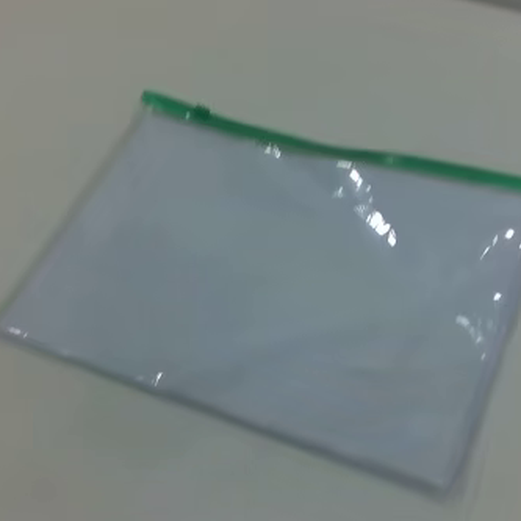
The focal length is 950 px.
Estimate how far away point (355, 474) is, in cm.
55.1
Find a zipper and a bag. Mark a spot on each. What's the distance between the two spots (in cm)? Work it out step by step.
Zipper: at (348, 154), depth ~ 69.2 cm
Bag: at (283, 309), depth ~ 61.9 cm
Offset in the image plane ~ 12.4 cm
Depth offset = 69.2 - 61.9 = 7.3 cm
Total distance = sqrt(offset in the image plane**2 + depth offset**2) = sqrt(12.4**2 + 7.3**2) = 14.4 cm
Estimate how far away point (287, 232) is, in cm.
65.4
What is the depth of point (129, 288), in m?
0.634
